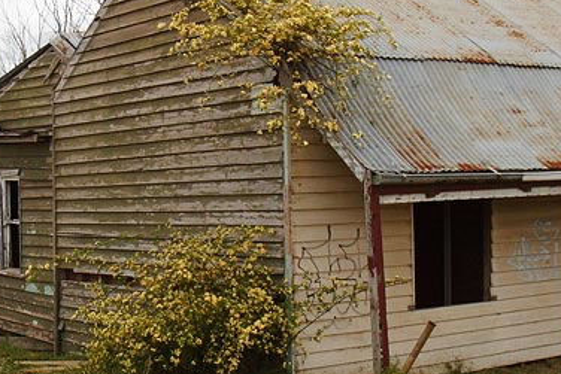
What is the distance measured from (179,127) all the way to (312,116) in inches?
106

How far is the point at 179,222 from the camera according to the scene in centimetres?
1296

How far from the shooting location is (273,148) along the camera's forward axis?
446 inches

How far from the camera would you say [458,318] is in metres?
12.2

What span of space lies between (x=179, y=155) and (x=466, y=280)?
369cm

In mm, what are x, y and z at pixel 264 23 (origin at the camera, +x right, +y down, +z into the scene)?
(-160, -1674, 11089)

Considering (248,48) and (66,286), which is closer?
(248,48)

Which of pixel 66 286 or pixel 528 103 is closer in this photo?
pixel 528 103

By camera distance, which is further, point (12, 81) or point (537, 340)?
point (12, 81)

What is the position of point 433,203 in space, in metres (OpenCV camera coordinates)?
(1.78, 0.19, 12.64)

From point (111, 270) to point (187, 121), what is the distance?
2227mm

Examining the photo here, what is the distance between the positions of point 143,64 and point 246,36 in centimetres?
289

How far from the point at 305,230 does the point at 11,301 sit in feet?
22.2

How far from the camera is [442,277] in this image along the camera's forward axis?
12726 mm

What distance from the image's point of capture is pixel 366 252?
11.7 m

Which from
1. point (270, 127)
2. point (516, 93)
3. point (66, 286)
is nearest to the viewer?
point (270, 127)

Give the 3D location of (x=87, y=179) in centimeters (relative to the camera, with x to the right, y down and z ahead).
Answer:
(-256, -11, 1477)

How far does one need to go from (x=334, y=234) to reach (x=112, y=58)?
4517mm

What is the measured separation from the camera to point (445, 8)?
14.2 m

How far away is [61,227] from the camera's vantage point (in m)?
15.3

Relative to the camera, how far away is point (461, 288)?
505 inches

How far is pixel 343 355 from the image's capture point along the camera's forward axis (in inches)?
450

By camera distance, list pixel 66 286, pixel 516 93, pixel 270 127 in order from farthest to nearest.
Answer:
1. pixel 66 286
2. pixel 516 93
3. pixel 270 127
